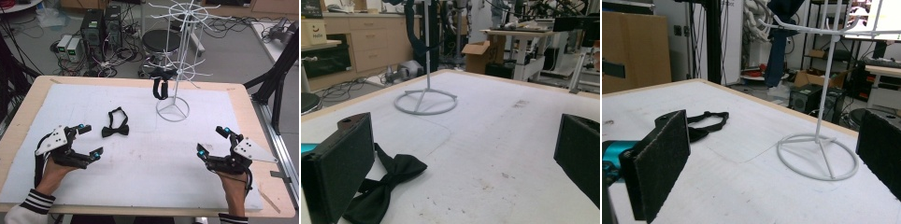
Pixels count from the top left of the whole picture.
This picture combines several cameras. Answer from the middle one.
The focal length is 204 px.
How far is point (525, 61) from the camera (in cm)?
214.1
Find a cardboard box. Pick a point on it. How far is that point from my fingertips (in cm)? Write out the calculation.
Where the fingertips would meet: at (461, 125), depth ≈ 11.4 cm
Cardboard box: at (308, 32), depth ≈ 129.7 cm
Ahead = object depth - fingertip depth = 129.7 - 11.4 = 118.3 cm
Right of the fingertips ≈ -88.1 cm
Down from the fingertips ≈ -52.2 cm
Straight-line distance = sqrt(ahead^2 + right^2 + down^2) = sqrt(118.3^2 + (-88.1)^2 + (-52.2)^2) = 156.5 cm
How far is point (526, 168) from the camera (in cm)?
25.5
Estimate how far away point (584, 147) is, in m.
0.07
